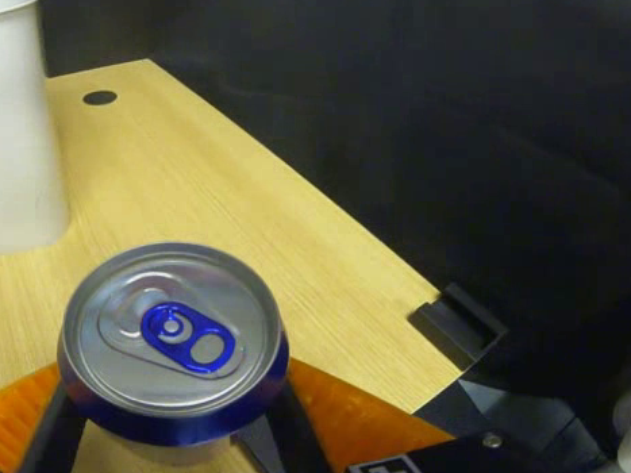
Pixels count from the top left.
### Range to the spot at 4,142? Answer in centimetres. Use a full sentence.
Relative to the camera, the spot at 4,142 sits at a depth of 24.1cm.

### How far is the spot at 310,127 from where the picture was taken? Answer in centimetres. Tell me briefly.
The spot at 310,127 lies at roughly 77.9cm from the camera.

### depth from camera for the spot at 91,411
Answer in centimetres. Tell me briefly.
The depth of the spot at 91,411 is 9.7cm.

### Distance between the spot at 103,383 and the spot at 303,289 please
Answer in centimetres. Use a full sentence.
In the real scene, the spot at 103,383 and the spot at 303,289 are separated by 25.5cm, point to point.

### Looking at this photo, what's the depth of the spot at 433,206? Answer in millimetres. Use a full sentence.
Seen from the camera, the spot at 433,206 lies at a depth of 785mm.

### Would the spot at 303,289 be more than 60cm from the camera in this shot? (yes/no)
No

